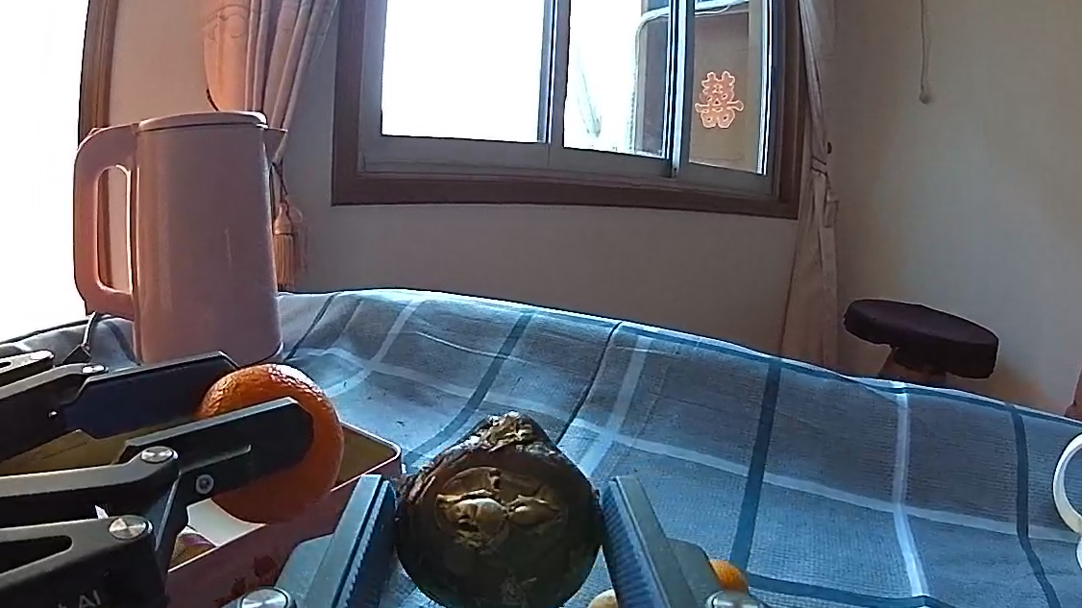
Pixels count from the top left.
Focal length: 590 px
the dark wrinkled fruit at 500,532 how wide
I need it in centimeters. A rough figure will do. approx. 4 cm
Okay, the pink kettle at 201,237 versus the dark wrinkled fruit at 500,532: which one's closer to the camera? the dark wrinkled fruit
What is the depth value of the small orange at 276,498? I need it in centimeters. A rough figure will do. approx. 16 cm
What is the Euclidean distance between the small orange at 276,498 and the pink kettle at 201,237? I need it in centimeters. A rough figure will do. approx. 36 cm
